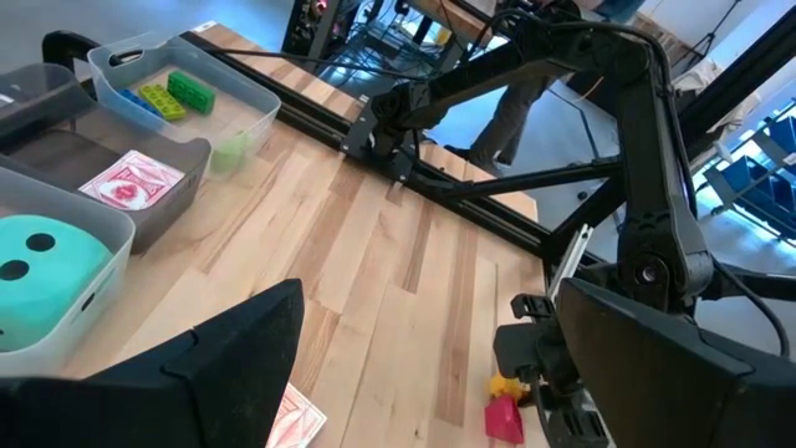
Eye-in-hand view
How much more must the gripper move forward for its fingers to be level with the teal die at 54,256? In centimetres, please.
17.9

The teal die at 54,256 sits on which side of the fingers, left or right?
left

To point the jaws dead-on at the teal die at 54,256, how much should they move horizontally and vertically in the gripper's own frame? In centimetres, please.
27.4 to the left, 6.8 down

